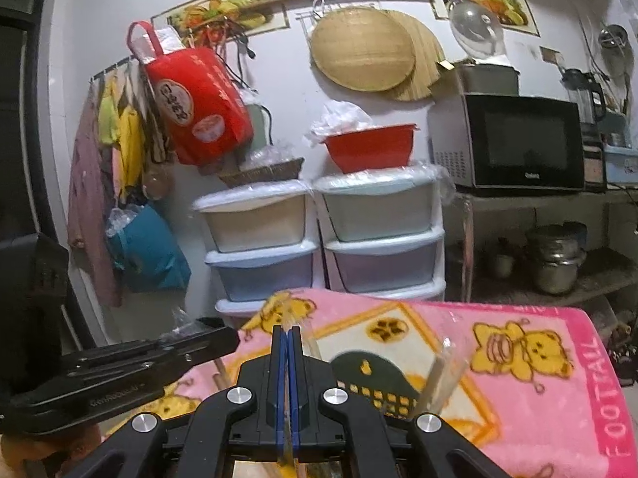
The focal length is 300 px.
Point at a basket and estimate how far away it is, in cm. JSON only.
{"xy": [286, 170], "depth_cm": 83.3}
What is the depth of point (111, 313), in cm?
136.6
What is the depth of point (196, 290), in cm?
129.5
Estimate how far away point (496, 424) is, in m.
0.291
